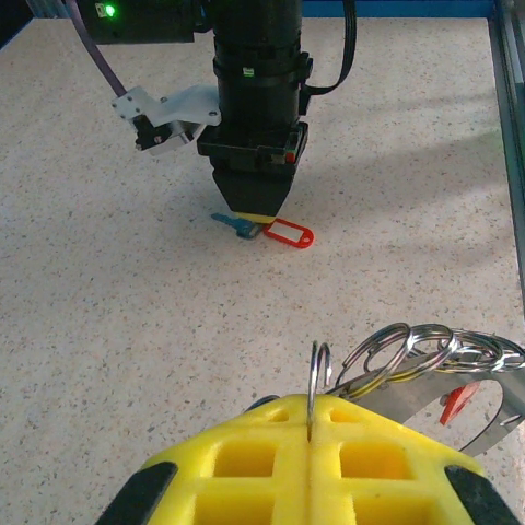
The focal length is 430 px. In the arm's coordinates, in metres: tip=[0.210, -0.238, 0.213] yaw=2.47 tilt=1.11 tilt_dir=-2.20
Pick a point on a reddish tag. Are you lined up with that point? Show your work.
Reddish tag: pixel (283, 230)
Going straight down, the gripper lands at: (340, 519)
Offset right in the image ≈ -0.042 m
Offset up in the image ≈ 0.223 m
Image right, in the arm's axes = (cos(yaw), sin(yaw)) = (cos(2.47), sin(2.47)) = (-0.783, 0.622)
Image up, in the arm's axes = (-sin(yaw), cos(yaw)) = (-0.622, -0.783)
Move = offset right × image right + offset up × image up = -0.042 × (-0.783, 0.622) + 0.223 × (-0.622, -0.783) = (-0.106, -0.201) m
Goal = tip + move = (0.210, -0.238) + (-0.106, -0.201) = (0.104, -0.439) m
Length of the move = √((-0.106)² + (-0.201)²) = 0.227 m
Lined up (within 0.02 m)? 0.227 ≥ 0.02, so no
